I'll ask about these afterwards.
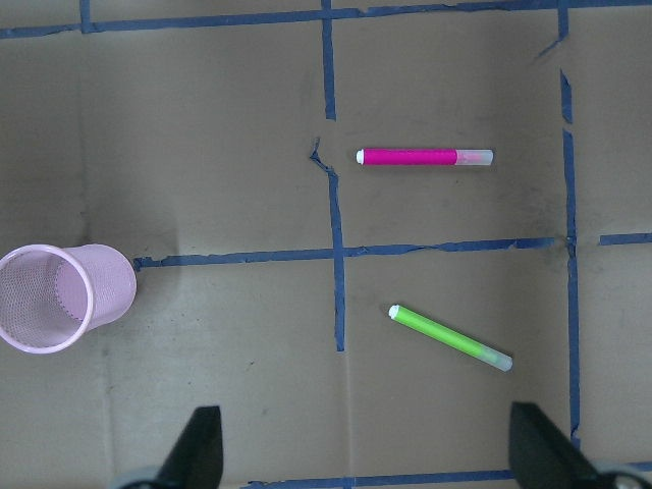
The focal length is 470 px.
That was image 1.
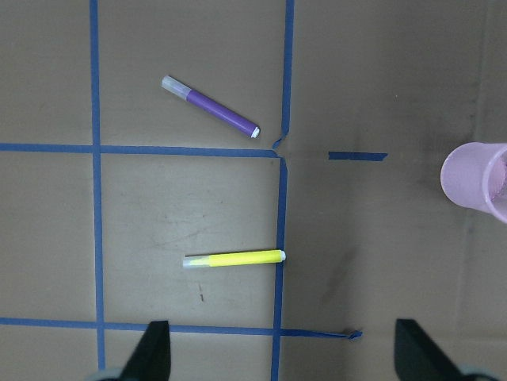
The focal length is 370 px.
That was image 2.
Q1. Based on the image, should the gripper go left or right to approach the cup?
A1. Right

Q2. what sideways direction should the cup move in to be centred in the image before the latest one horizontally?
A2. Right

